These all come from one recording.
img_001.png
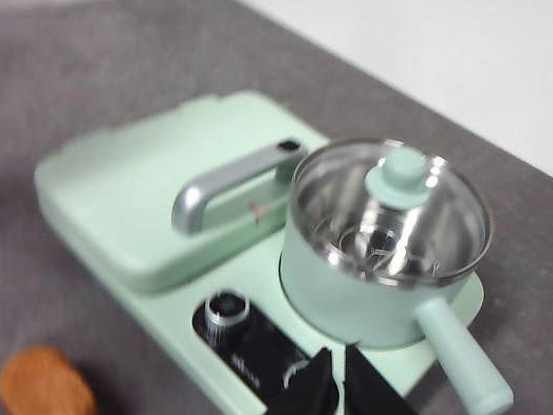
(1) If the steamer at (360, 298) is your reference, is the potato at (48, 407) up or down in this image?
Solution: Down
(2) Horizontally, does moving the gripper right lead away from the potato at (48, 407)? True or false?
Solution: True
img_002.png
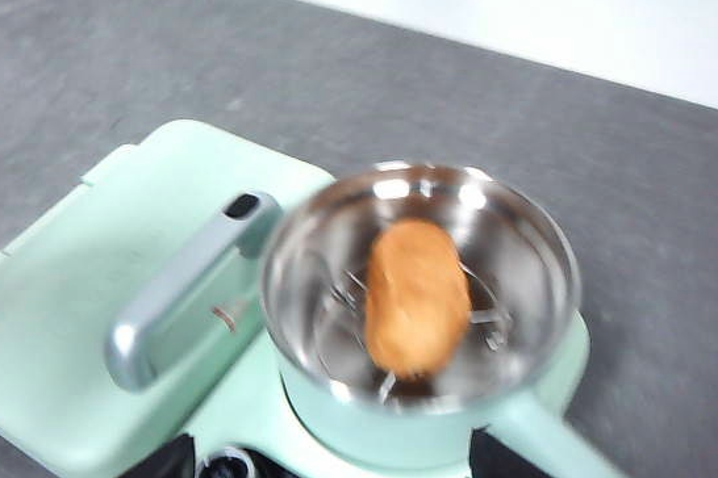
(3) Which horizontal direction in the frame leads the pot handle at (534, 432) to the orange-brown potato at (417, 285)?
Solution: Left
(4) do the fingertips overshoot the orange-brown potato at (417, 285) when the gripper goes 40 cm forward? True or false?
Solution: True
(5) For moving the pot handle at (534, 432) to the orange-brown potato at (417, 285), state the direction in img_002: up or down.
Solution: Up
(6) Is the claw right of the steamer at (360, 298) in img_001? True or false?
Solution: False
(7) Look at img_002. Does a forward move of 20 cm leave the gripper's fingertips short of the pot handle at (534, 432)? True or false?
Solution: False
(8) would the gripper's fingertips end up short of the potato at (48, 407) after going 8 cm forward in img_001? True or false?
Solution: True
